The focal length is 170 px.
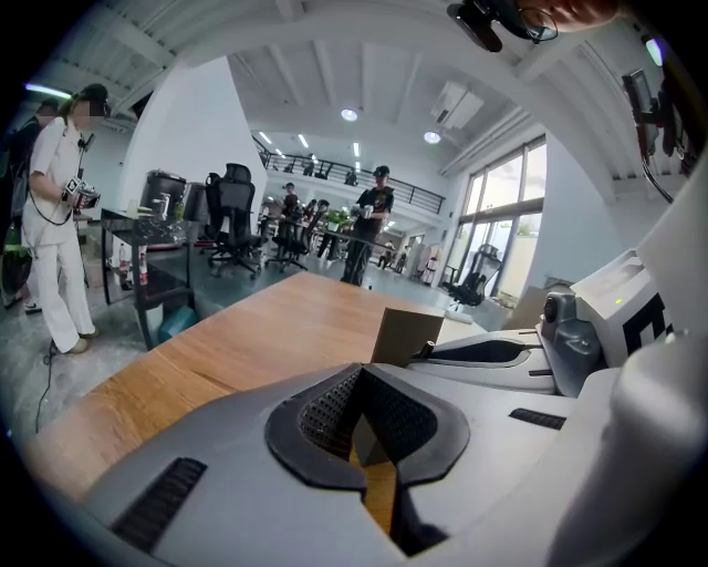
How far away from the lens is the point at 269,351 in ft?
0.85

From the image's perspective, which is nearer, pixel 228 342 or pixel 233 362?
pixel 233 362

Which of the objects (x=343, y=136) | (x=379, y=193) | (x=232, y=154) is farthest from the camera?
(x=343, y=136)

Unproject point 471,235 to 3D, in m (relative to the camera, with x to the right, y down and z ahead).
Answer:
(3.345, -1.353, 4.235)

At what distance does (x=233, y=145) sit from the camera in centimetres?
233.0

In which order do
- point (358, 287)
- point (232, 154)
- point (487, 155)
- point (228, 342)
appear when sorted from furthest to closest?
point (487, 155)
point (232, 154)
point (358, 287)
point (228, 342)

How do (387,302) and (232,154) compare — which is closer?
(387,302)

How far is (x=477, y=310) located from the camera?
2.69 metres

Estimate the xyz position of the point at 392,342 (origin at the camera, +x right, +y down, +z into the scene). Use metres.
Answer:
(0.036, 0.063, 0.165)

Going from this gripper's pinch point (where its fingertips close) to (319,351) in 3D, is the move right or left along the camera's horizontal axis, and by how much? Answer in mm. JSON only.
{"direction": "left", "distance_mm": 81}

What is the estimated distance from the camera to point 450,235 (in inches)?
196.24

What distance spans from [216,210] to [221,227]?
0.750ft

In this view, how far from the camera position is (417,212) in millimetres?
5423

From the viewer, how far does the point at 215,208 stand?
1341 mm

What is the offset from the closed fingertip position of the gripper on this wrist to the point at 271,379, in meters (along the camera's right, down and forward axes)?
(-0.132, 0.088, 0.097)

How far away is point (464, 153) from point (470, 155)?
0.22 meters

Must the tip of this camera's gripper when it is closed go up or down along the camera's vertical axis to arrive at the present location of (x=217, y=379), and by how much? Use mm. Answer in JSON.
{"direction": "down", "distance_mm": 79}

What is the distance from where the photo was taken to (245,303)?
37.8cm

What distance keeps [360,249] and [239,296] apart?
117.9 centimetres

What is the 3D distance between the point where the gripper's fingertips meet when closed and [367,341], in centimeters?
29.4

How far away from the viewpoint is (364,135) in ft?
15.80

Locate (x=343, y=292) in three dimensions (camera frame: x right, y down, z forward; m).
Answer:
(-0.058, 0.048, 0.699)

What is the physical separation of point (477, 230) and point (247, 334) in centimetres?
548.8

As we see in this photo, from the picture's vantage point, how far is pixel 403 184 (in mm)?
5378

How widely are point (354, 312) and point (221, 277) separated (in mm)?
1652

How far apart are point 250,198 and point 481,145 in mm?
5594

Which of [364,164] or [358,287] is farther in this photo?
[364,164]
